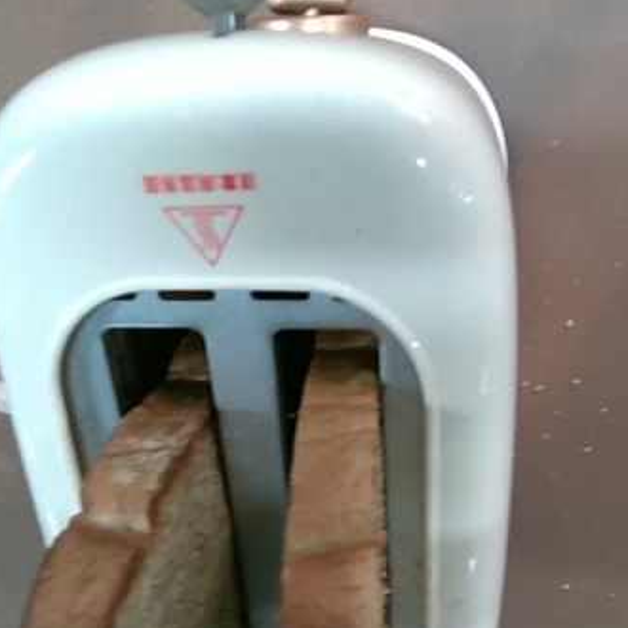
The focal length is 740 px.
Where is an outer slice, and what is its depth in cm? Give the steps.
Position in the image: (333, 581)
Edges: (282, 600), (385, 600)
Size in the image = 385 - 282 = 103 px
Actual size ≈ 1.8 cm
Distance from the camera = focal length × actual size / size in the image = 740 × 1.8 / 103 = 12.9 cm
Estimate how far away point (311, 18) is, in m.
0.234
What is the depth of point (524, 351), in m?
0.338
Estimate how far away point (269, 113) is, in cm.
14.9
